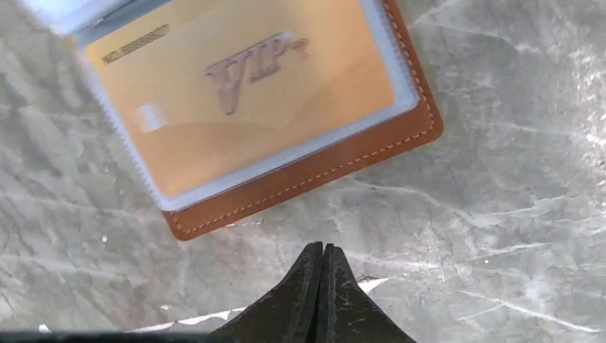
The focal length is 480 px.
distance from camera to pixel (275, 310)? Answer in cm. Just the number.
9.0
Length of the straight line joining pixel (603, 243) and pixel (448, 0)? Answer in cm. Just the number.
9.8
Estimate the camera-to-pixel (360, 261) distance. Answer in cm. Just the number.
17.4
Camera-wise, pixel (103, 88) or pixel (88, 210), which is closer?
pixel (103, 88)
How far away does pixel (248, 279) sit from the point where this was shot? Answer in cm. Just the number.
18.6
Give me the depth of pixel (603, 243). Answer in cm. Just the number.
15.4
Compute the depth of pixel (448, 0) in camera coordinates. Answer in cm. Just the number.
14.2
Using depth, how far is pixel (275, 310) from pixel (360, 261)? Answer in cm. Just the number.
8.9
